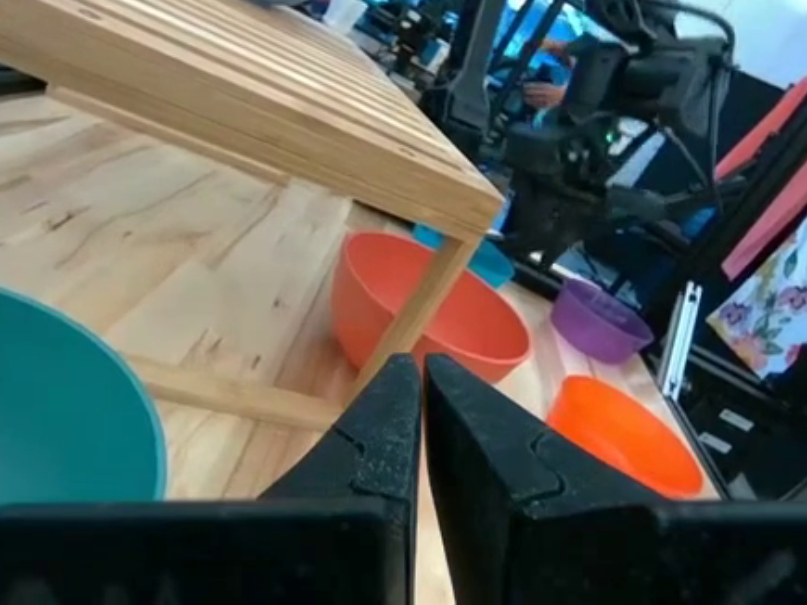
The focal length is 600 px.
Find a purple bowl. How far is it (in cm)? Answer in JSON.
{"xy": [596, 323], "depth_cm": 69.4}
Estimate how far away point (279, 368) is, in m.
0.40
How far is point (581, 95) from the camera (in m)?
0.55
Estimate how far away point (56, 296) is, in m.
0.36
